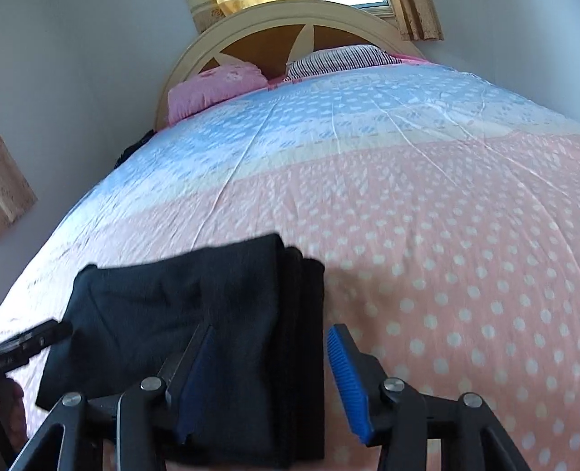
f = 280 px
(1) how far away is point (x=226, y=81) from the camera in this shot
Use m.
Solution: Depth: 1.287 m.
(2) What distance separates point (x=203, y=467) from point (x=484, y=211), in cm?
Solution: It's about 30.2 cm.
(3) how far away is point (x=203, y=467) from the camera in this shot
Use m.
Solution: About 0.124 m from the camera.
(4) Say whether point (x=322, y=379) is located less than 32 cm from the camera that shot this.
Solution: yes
